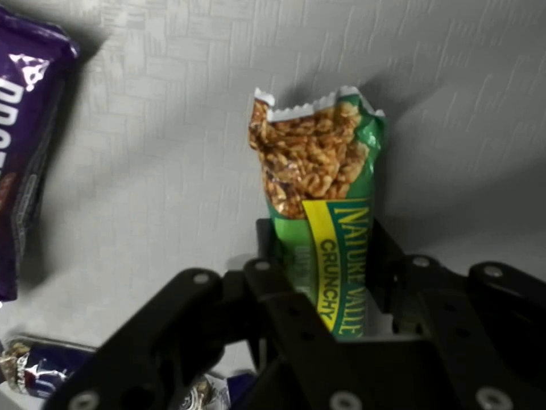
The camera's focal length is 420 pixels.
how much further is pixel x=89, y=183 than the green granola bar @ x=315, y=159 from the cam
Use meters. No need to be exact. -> About 0.04 metres
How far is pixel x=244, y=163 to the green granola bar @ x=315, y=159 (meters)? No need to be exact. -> About 0.04 metres
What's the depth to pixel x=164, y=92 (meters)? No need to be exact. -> About 0.16 metres
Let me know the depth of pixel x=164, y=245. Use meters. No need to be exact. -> About 0.19 metres
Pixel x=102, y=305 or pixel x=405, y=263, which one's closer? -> Pixel x=405, y=263
